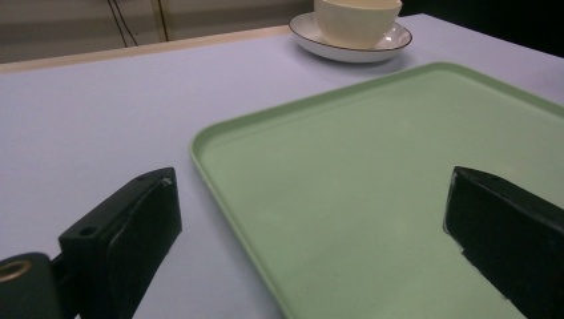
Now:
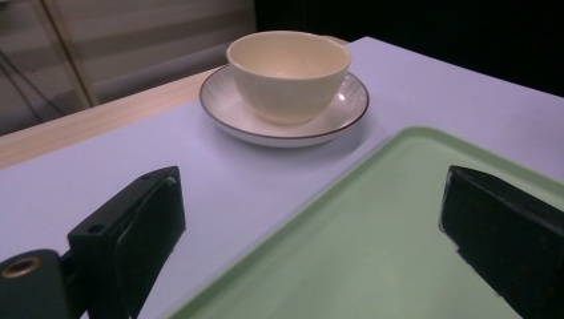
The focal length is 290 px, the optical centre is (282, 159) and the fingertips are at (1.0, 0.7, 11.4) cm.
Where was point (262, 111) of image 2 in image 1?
[332, 37]
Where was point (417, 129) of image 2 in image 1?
[443, 64]
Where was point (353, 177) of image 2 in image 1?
[388, 79]
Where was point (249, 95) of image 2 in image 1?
[324, 23]
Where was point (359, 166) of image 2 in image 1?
[395, 73]
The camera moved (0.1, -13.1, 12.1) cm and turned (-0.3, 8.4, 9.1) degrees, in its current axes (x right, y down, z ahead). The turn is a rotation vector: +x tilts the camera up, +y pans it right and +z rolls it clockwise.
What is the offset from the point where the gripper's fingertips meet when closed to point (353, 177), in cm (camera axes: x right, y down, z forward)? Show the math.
In image 1: (388, 79)
Lens distortion: small
With the camera's turn undone = (388, 79) rotated by (0.3, -8.4, -9.1) degrees = (329, 69)
Parallax in y = 69 − 177 = -108 px
Pixels from centre = 69 − 159 = -90 px
Depth = (focal length × move down − pixels from centre × move ahead) ÷ parallax = (290 × (-13.1) − (-90) × 12.1) ÷ (-108) = (-3799 − (-1089)) ÷ (-108) = -2710 ÷ (-108) = 25.1 cm
Right of the camera = (x − centre x) × depth ÷ focal length = (353 − 282) × 25.1 ÷ 290 = 6.1 cm
Down from the camera = (y − centre y) × depth ÷ focal length = (177 − 159) × 25.1 ÷ 290 = 1.6 cm
Offset = (right, down, depth) − fingertips = (6.1, 1.6, 25.1) − (1.0, 0.7, 11.4) = (5.1, 0.9, 13.7) cm
Between the fingers? no
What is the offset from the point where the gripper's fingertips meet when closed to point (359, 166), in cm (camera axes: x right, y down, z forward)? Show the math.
In image 1: (395, 73)
Lens distortion: small
With the camera's turn undone = (395, 73) rotated by (0.3, -8.4, -9.1) degrees = (334, 62)
Parallax in y = 62 − 166 = -104 px
Pixels from centre = 62 − 159 = -97 px
Depth = (focal length × move down − pixels from centre × move ahead) ÷ parallax = (290 × (-13.1) − (-97) × 12.1) ÷ (-104) = (-3799 − (-1173.7)) ÷ (-104) = -2625.3 ÷ (-104) = 25.2 cm
Right of the camera = (x − centre x) × depth ÷ focal length = (359 − 282) × 25.2 ÷ 290 = 6.7 cm
Down from the camera = (y − centre y) × depth ÷ focal length = (166 − 159) × 25.2 ÷ 290 = 0.6 cm
Offset = (right, down, depth) − fingertips = (6.7, 0.6, 25.2) − (1.0, 0.7, 11.4) = (5.7, -0.1, 13.8) cm
Between the fingers? no
